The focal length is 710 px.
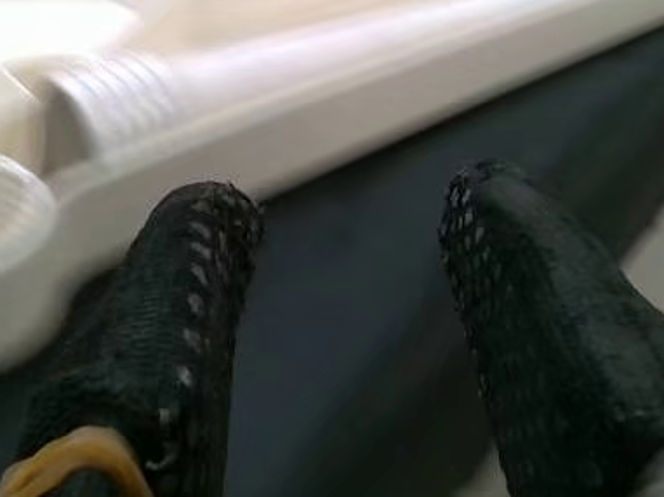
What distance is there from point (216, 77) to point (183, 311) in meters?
0.199

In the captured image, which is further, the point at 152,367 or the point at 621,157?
the point at 621,157

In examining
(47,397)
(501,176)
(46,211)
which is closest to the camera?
(47,397)

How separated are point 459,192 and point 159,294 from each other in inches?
1.81

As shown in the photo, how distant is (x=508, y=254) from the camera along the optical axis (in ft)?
0.256

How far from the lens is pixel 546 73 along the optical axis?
40.5 centimetres

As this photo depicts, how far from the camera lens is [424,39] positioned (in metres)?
0.326

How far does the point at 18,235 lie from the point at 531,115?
0.848 feet

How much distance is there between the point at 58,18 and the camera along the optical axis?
37.1 centimetres

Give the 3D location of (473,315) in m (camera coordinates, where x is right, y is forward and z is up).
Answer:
(0.018, 0.092, -0.008)

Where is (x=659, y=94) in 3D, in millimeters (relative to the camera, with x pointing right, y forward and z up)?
(191, 420, 90)

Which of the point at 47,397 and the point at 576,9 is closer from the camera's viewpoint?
the point at 47,397

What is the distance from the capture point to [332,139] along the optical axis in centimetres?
29.0

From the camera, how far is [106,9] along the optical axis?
1.251ft

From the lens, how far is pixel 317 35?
0.976 ft

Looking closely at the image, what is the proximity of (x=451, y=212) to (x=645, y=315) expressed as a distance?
0.038m

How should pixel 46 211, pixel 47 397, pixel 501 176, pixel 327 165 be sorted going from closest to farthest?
pixel 47 397 < pixel 501 176 < pixel 46 211 < pixel 327 165

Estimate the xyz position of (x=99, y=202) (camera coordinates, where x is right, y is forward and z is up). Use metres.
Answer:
(-0.073, 0.218, 0.014)

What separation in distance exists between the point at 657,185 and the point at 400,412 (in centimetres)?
27.1

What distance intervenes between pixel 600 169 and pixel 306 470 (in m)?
0.232

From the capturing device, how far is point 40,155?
225 mm

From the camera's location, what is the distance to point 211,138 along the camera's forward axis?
24.0cm

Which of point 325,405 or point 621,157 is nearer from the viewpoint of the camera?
point 325,405
